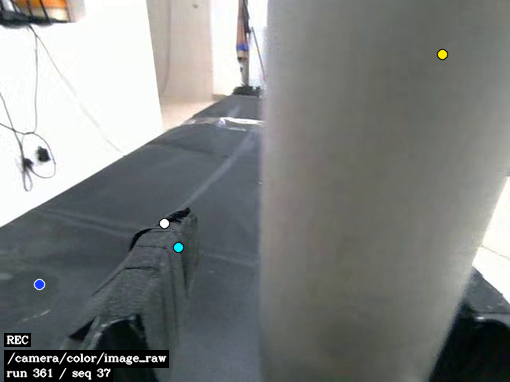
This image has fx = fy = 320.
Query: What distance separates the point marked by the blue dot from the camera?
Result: Roughly 22.1 cm.
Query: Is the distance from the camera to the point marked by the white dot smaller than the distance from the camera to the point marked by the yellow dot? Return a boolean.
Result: false
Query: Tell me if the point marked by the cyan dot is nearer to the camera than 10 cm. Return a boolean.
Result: true
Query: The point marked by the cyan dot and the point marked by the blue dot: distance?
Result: Close to 19.8 cm.
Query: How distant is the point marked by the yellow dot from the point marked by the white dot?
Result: They're about 7.7 cm apart.
